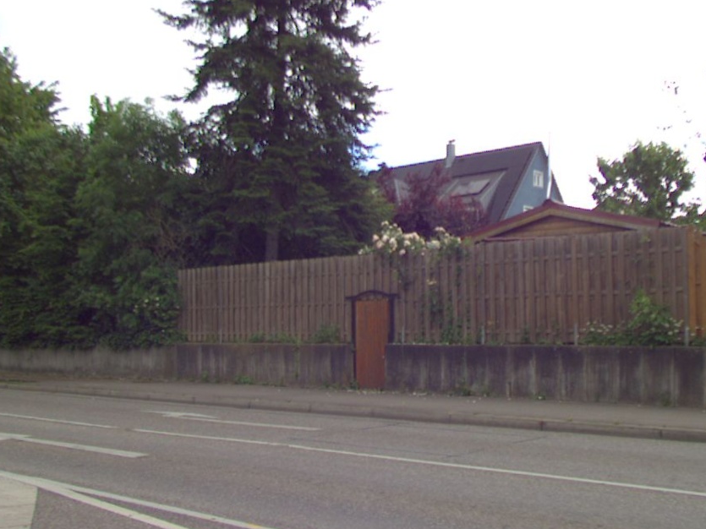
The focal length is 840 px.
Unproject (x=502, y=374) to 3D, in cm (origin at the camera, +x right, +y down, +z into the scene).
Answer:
(269, 193, 1502)

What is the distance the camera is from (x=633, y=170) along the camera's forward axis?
21.2m

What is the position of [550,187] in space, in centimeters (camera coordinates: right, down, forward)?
(1280, -486, 5490)

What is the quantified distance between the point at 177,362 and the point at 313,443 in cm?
1119

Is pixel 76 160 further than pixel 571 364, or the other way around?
pixel 76 160

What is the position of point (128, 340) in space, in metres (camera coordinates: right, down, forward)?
(-6.02, 1.99, 22.64)

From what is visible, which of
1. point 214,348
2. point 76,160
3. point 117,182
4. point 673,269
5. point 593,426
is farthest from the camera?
point 76,160

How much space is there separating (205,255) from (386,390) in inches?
302

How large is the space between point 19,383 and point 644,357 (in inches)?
741

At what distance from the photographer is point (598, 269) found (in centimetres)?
1409

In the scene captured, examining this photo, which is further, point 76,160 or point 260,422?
point 76,160

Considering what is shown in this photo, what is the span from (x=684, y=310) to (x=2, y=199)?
19.9 m

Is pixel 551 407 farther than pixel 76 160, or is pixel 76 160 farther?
pixel 76 160

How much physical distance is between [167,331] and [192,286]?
1434mm

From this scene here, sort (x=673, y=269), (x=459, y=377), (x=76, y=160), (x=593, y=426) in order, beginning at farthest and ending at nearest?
(x=76, y=160), (x=459, y=377), (x=673, y=269), (x=593, y=426)

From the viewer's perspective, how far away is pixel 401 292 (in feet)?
55.9

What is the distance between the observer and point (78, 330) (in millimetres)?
24526

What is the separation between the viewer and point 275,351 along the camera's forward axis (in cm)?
1897

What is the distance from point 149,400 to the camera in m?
17.3

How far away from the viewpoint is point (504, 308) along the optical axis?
15360mm

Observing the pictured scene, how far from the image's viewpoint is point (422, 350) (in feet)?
53.3

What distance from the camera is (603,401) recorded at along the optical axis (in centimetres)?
1368

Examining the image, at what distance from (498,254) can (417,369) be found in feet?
8.86
